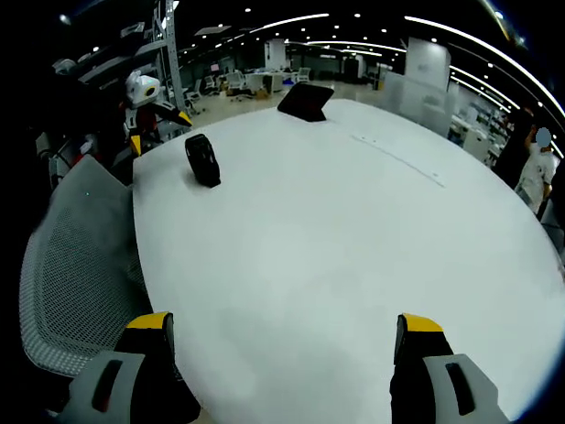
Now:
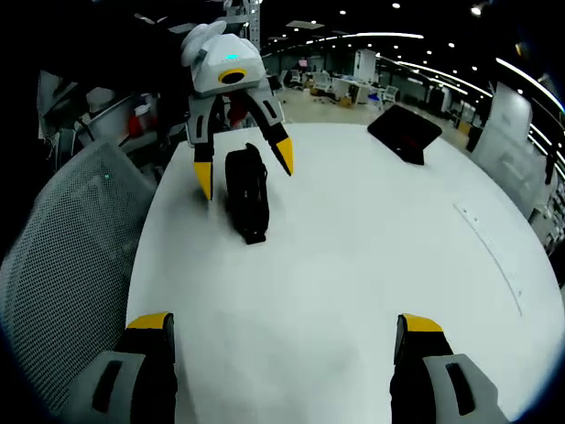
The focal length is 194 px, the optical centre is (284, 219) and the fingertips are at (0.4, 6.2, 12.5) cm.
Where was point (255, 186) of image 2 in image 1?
[208, 153]
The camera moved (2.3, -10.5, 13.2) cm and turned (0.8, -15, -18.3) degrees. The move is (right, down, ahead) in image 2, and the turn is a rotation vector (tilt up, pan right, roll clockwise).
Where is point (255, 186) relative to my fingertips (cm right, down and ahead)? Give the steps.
Same point in image 1: (208, 153)
Lens distortion: too large to triangulate
Depth by eye: about 21.5 cm
Right of the camera = (x - centre x) * depth / focal length = (255 - 284) * 21.5 / 194 = -3.2 cm
Down from the camera = (y - centre y) * depth / focal length = (186 - 219) * 21.5 / 194 = -3.7 cm
Offset = (right, down, depth) - fingertips = (-3.2, -3.7, 21.5) - (0.4, 6.2, 12.5) = (-3.6, -9.9, 9.0) cm
If I closed now, would that point be between the fingertips? no
